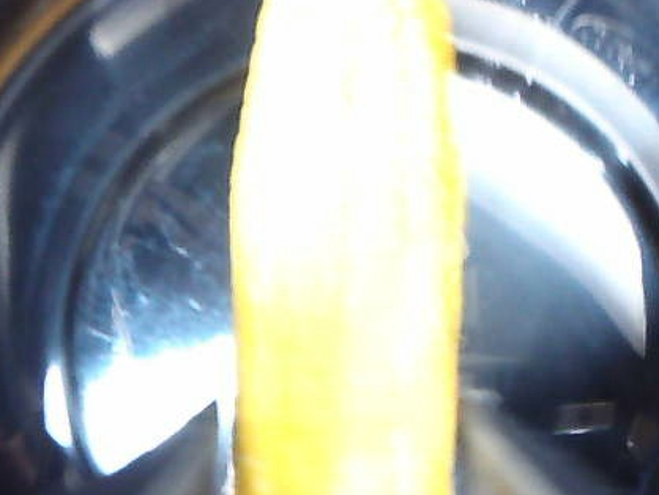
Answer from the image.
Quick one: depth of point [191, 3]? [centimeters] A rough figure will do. Around 14 centimeters.
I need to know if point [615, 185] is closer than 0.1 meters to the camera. no
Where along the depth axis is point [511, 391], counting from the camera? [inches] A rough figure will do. Somewhere near 7 inches.
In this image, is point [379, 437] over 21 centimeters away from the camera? no
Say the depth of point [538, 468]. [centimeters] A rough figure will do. The camera is 10 centimeters from point [538, 468].
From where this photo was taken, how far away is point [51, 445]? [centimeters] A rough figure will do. The camera is 16 centimeters from point [51, 445].
